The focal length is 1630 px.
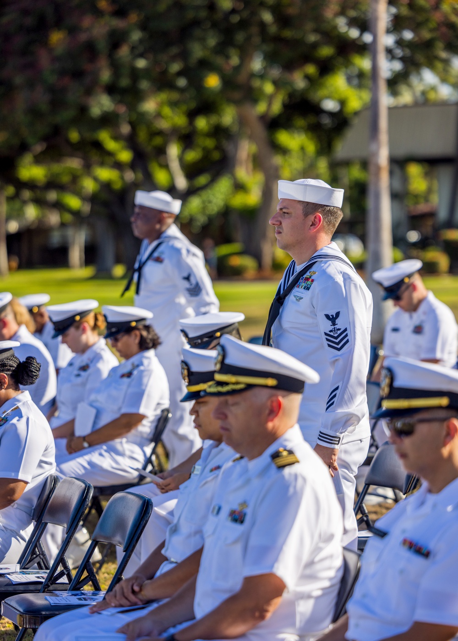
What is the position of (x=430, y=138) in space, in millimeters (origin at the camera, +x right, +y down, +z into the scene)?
(7064, -6358, 57219)

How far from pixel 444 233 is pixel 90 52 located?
17428 mm

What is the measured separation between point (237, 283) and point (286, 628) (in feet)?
158

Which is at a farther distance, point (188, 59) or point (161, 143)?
point (161, 143)

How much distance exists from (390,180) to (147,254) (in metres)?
48.0

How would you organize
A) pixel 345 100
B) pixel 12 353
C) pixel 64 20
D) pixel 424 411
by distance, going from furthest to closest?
pixel 345 100 → pixel 64 20 → pixel 12 353 → pixel 424 411

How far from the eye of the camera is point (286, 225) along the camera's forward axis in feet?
24.6

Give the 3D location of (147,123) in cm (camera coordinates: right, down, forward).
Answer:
(-264, -639, 5312)

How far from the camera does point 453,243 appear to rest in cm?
5525

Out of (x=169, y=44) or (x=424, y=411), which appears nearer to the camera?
(x=424, y=411)

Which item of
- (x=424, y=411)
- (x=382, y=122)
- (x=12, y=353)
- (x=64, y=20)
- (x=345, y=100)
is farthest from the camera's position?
(x=345, y=100)

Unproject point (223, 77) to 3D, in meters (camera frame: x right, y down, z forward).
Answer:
(-0.15, -7.00, 47.00)

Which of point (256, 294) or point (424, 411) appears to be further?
point (256, 294)

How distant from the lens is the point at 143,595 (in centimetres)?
640

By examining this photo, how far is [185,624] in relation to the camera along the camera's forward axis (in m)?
5.68

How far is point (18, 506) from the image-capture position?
861 centimetres

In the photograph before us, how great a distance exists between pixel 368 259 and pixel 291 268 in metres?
23.2

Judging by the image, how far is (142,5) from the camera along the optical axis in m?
43.4

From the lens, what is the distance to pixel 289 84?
1924 inches

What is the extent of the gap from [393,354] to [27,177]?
56819 millimetres

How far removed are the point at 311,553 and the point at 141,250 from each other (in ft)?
29.1

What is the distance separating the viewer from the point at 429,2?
45.4 meters

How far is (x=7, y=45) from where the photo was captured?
45094 mm
